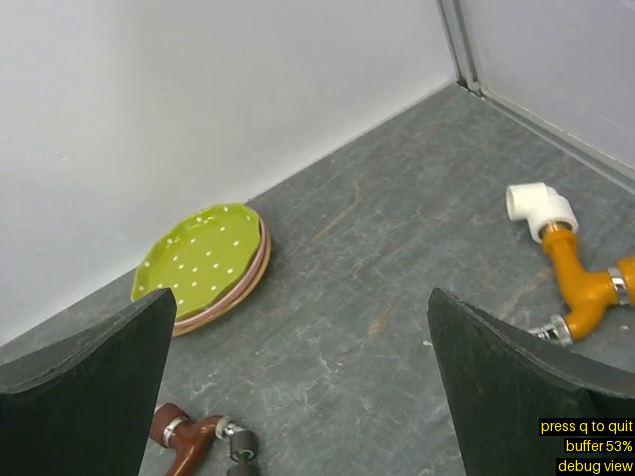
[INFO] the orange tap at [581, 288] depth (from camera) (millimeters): 346
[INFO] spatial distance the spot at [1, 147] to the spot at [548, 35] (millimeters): 693
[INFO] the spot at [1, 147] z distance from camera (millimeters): 596
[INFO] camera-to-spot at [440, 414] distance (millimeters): 355
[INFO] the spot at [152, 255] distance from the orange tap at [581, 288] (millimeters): 519
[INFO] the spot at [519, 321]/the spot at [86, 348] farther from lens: spot at [519, 321]
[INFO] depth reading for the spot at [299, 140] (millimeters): 706
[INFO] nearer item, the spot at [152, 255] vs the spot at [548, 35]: spot at [548, 35]
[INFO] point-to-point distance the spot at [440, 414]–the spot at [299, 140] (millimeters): 475
